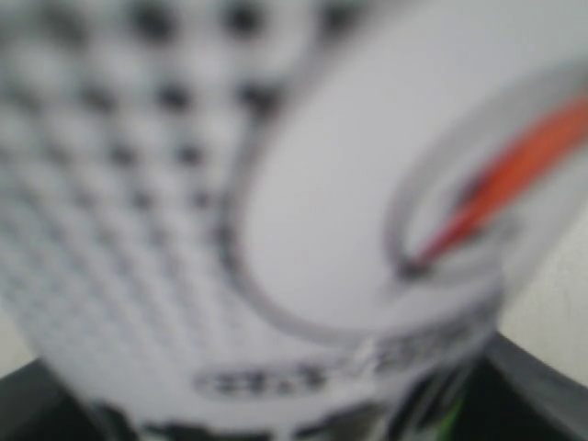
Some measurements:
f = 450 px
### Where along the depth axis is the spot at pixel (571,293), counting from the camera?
It's 14.9 centimeters away.

